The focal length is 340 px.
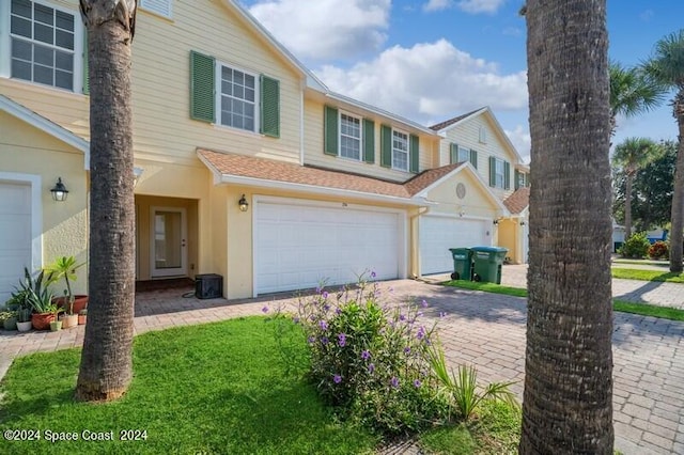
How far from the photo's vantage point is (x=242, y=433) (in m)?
2.84

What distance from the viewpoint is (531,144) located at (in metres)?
2.16

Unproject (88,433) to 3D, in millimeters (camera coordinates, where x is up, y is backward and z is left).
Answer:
(-1682, -2801, 2075)

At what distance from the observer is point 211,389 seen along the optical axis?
3.54 meters

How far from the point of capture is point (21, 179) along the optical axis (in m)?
6.43

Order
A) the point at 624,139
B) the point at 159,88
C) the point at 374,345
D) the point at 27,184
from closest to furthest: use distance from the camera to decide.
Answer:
the point at 374,345 < the point at 27,184 < the point at 159,88 < the point at 624,139

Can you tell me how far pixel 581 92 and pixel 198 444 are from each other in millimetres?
3584

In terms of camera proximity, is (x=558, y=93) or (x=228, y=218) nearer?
(x=558, y=93)

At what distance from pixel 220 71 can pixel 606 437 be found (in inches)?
412

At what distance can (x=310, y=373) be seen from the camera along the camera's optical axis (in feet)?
12.2

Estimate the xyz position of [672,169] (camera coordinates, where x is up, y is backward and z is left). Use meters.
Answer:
(5.68, -33.44, -32.28)

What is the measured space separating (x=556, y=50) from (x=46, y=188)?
331 inches

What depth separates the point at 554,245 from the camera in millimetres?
2004

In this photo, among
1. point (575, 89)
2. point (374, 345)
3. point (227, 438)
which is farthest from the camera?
point (374, 345)

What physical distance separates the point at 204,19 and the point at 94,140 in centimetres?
777

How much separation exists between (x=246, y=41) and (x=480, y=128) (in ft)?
42.7

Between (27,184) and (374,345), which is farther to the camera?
(27,184)

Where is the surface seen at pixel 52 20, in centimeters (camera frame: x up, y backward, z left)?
(443, -735, 620)

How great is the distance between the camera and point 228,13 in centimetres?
966

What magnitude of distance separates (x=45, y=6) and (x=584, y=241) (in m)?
10.5

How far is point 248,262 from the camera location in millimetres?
8539

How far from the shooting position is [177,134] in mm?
8750
